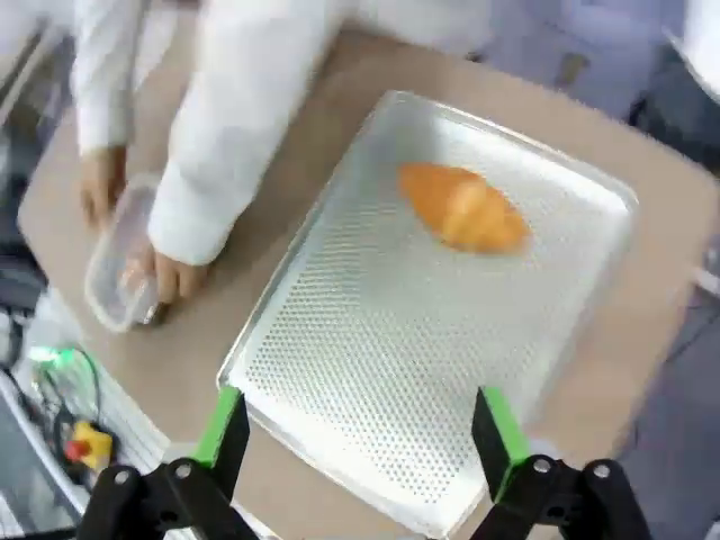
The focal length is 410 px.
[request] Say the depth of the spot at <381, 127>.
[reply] Depth: 0.456m.
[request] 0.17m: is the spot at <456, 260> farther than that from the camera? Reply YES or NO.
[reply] YES
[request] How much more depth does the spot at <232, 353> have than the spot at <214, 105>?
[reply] That's about 0.133m.
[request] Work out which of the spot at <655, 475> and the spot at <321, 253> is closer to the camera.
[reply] The spot at <321, 253> is in front.
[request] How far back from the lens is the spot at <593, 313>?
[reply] Somewhere near 0.345m.
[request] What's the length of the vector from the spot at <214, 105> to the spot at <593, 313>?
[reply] Roughly 0.394m.
